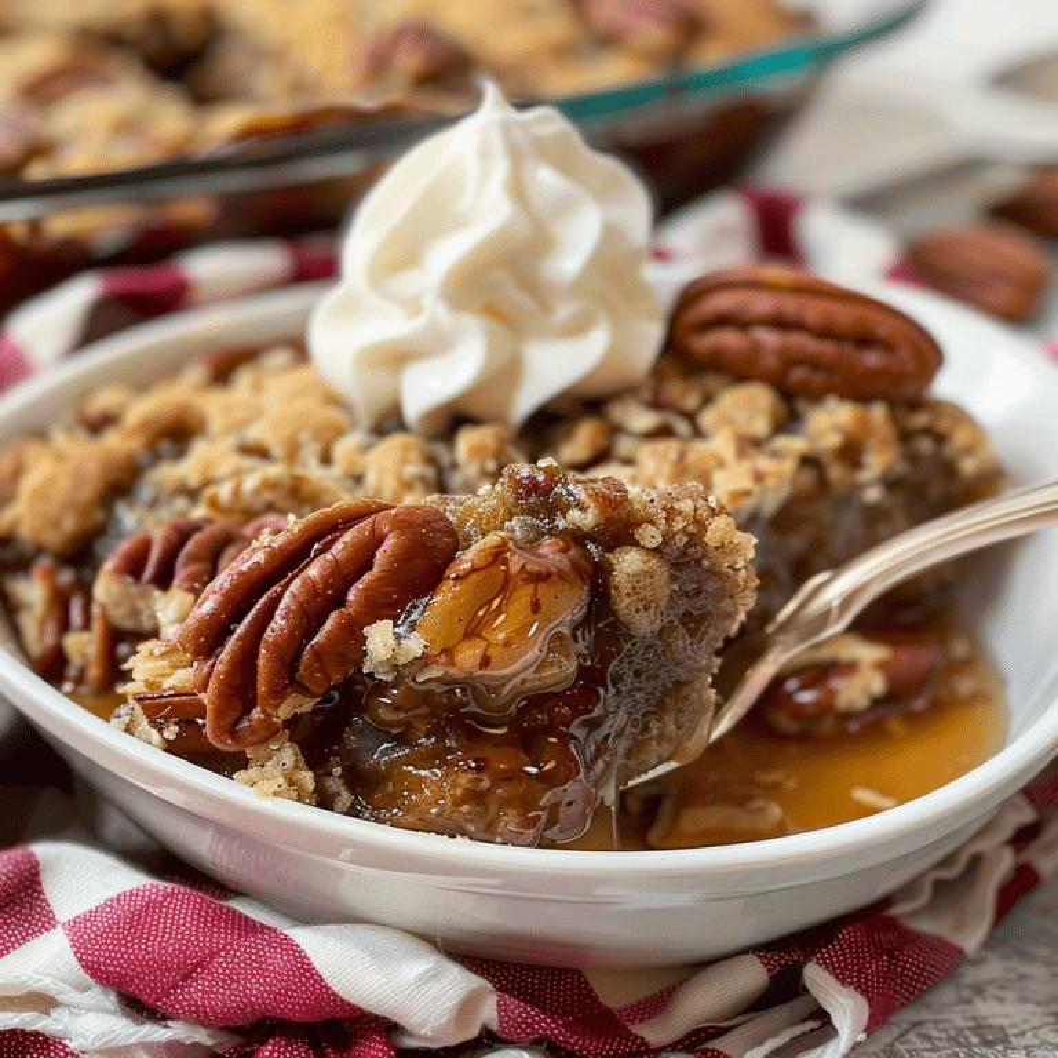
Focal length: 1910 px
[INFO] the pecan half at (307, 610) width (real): 1.7 centimetres
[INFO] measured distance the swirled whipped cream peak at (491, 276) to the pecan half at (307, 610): 7.3 centimetres
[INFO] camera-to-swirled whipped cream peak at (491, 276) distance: 25.9 centimetres
